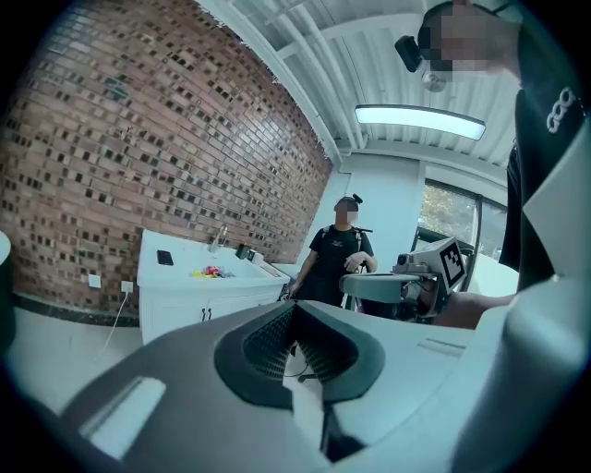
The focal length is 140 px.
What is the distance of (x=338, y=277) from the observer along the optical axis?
105.8cm

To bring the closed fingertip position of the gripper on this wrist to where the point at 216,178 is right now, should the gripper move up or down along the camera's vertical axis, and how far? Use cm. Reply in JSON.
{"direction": "up", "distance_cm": 46.8}

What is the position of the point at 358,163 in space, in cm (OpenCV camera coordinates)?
(100.5, -113.5, 195.8)

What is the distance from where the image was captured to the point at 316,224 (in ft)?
7.021

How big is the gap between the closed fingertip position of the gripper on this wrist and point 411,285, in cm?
14.1

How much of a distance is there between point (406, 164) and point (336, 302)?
6.776 feet

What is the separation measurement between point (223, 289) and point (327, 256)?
0.810 metres

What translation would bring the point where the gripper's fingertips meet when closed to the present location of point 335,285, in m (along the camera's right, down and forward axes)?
(0.311, 0.351, 0.932)

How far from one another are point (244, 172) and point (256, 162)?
153mm

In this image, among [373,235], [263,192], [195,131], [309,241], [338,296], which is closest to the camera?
[195,131]

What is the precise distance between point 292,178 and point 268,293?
1.226 m

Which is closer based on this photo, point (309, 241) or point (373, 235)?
point (373, 235)

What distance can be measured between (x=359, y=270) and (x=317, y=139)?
169.3 cm

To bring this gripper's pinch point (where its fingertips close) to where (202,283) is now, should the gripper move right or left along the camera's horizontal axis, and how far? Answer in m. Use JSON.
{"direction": "left", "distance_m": 0.434}

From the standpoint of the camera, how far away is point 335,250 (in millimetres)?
1114

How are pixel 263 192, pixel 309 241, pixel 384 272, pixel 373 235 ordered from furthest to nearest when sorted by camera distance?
pixel 309 241
pixel 373 235
pixel 384 272
pixel 263 192

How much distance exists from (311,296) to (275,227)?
33.46 inches

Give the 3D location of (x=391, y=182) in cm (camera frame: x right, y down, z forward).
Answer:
(132.4, -72.3, 164.5)

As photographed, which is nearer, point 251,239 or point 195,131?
point 195,131

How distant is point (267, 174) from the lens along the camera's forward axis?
1.260m

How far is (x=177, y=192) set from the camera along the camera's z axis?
2.417 ft

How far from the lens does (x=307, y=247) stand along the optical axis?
213.9 centimetres

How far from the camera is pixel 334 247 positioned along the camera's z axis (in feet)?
3.681

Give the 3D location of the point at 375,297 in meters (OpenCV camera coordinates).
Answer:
(0.097, 0.076, 0.147)

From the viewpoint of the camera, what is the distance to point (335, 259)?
1.097m

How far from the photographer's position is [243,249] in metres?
1.189

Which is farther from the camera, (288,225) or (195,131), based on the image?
(288,225)
